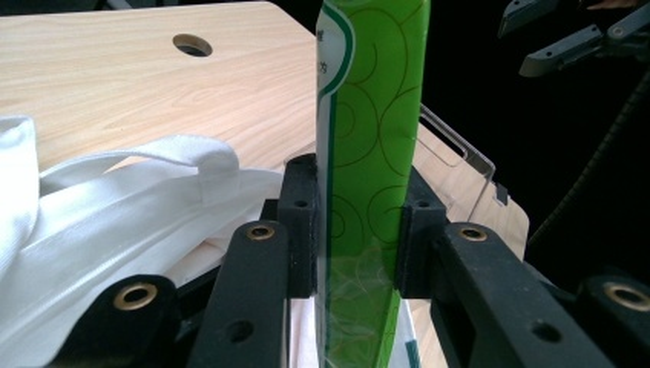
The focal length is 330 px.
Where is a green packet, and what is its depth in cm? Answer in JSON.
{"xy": [371, 31], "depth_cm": 7.0}
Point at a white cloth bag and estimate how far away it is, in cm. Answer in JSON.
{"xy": [100, 224], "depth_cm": 16.9}
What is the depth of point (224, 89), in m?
0.406
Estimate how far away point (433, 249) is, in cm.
8.2
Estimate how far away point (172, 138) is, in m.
0.183
